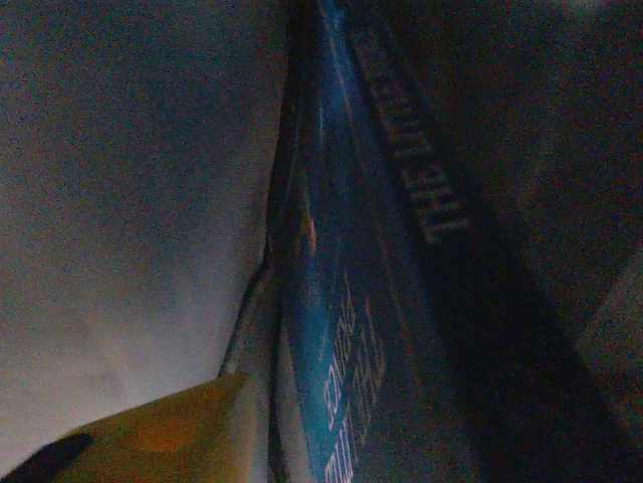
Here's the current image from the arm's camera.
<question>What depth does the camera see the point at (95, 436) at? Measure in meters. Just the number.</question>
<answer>0.064</answer>
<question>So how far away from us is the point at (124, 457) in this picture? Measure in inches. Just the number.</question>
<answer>2.3</answer>
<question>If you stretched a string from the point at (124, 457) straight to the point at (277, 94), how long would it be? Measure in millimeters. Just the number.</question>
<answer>152</answer>
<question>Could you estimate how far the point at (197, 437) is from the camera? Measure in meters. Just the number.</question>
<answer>0.065</answer>
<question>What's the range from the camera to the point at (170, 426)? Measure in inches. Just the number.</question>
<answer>2.8</answer>
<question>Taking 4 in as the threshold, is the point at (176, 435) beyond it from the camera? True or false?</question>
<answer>False.</answer>
